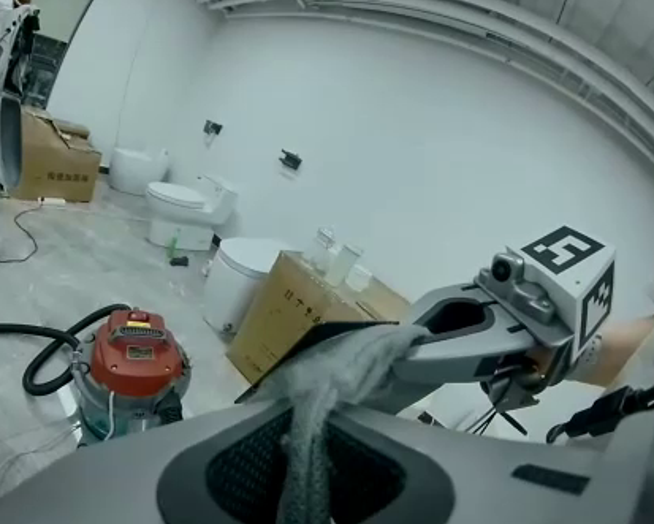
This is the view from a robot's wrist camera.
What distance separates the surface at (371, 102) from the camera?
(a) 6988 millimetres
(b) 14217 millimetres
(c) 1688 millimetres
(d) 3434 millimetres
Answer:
c
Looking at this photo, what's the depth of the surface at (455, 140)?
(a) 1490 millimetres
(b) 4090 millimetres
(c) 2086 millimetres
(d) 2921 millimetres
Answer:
a
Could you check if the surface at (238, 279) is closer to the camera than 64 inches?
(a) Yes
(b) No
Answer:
a
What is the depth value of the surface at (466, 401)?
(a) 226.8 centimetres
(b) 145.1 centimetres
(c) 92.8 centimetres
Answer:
b
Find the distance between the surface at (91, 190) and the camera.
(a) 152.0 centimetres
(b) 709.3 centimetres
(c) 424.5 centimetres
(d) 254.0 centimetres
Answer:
a
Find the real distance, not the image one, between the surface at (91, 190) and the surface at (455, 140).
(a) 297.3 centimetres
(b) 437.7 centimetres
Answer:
a
